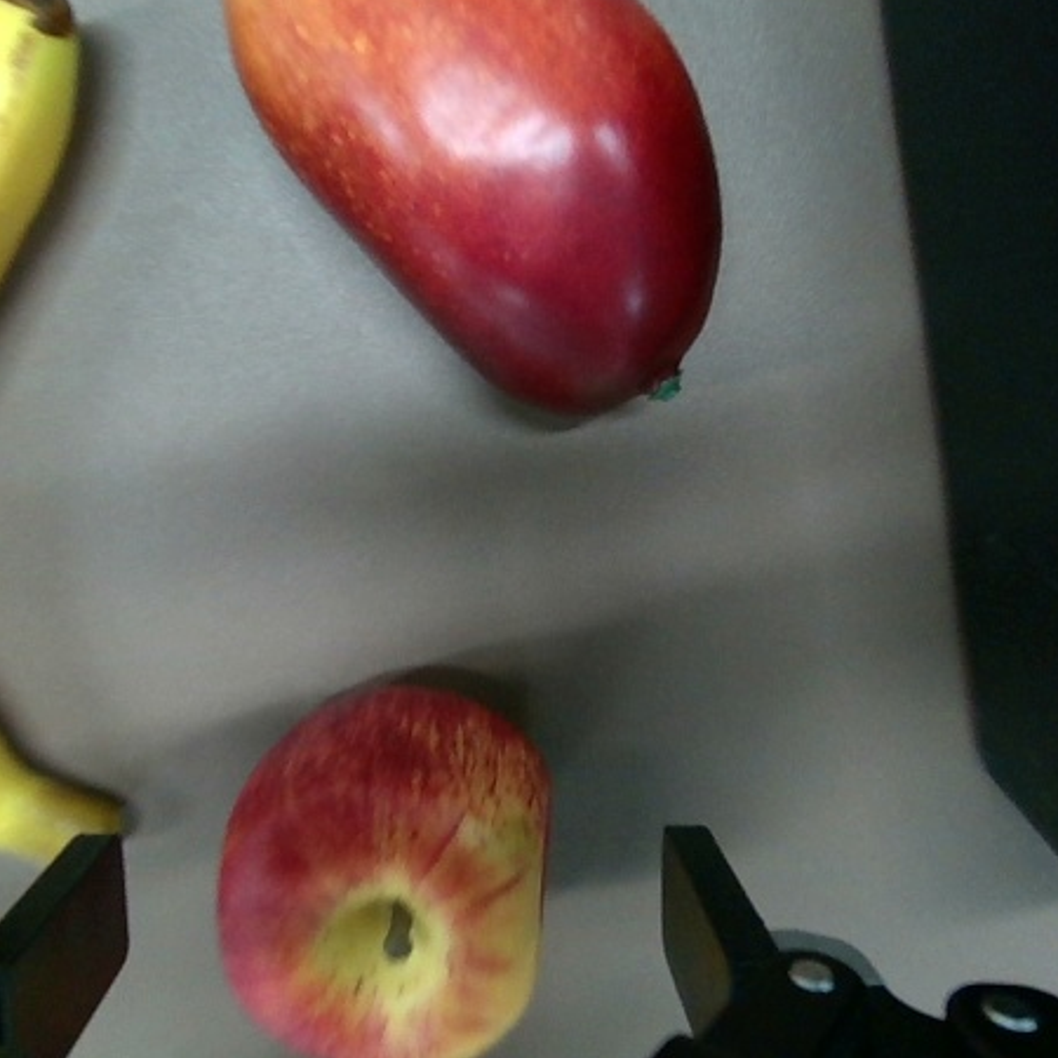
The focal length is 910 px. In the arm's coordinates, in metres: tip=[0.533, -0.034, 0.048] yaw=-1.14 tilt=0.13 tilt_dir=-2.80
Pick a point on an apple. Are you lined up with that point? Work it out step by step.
Apple: pixel (389, 826)
Going straight down, the gripper lands at: (399, 850)
Offset right in the image ≈ -0.001 m
Offset up in the image ≈ 0.005 m
Image right, in the arm's axes = (cos(yaw), sin(yaw)) = (cos(-1.14), sin(-1.14)) = (0.418, -0.909)
Image up, in the arm's axes = (-sin(yaw), cos(yaw)) = (0.909, 0.418)
Move = offset right × image right + offset up × image up = -0.001 × (0.418, -0.909) + 0.005 × (0.909, 0.418) = (0.004, 0.003) m
Target = tip + move = (0.533, -0.034) + (0.004, 0.003) = (0.537, -0.031) m
Length of the move = √(0.004² + 0.003²) = 0.005 m
Lined up (within 0.02 m)? 0.005 < 0.02, so yes
